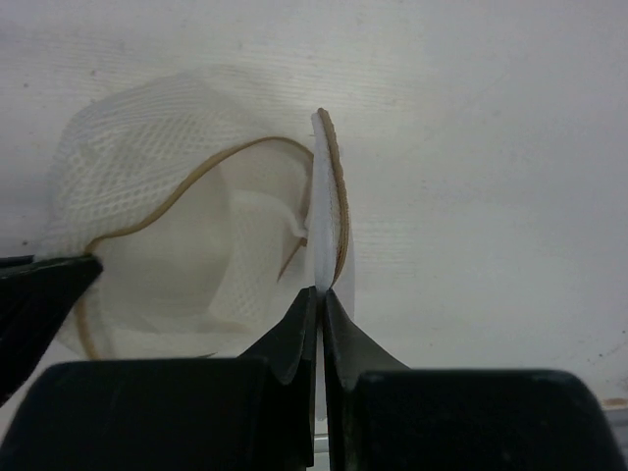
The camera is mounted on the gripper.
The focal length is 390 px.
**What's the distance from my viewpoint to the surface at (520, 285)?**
approximately 35.6 centimeters

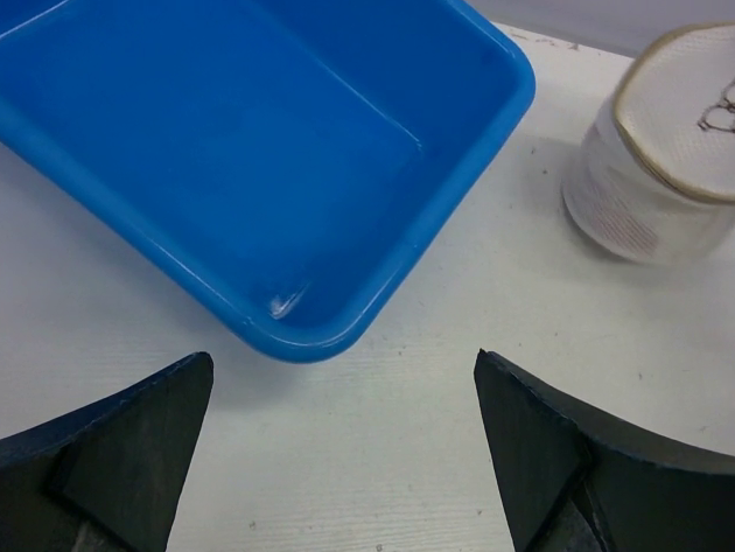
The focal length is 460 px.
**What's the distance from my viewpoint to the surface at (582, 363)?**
approximately 42.6 centimeters

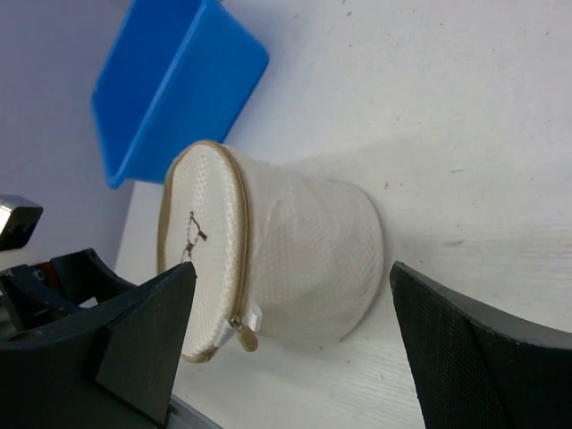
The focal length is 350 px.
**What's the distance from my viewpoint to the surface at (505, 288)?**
approximately 23.2 centimeters

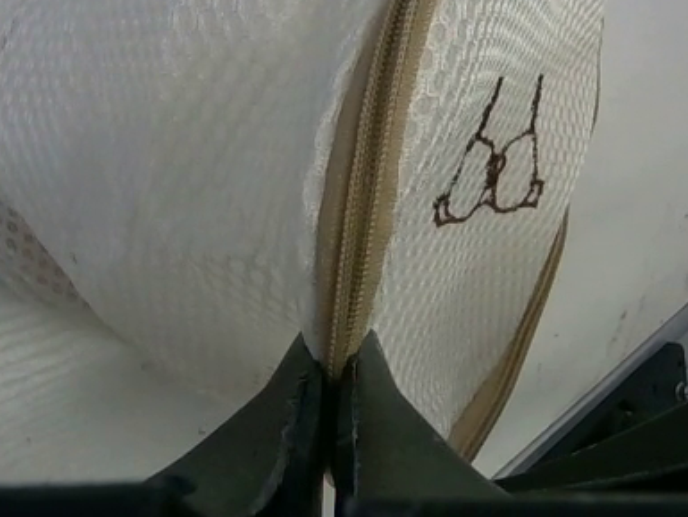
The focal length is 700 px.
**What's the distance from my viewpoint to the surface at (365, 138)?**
approximately 12.1 centimeters

